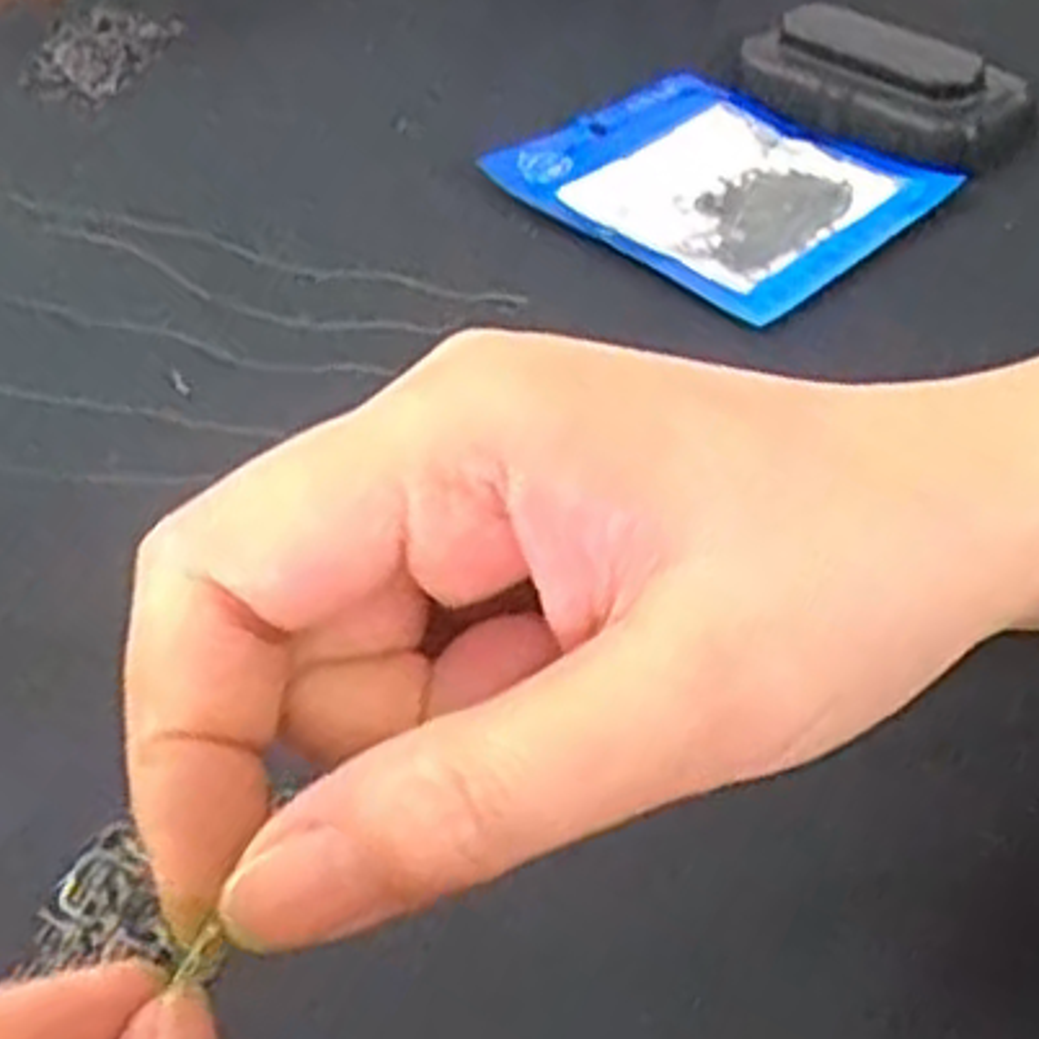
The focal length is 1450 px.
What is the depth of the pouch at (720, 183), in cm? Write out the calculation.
Endpoints: (479, 162), (963, 180)
True span ≈ 16.3 cm
Span in the image = sqrt((963 - 479)^2 + (180 - 162)^2) = 484 px
Distance = focal length * true span / span in the image = 1450 * 16.3 / 484 = 48.8 cm
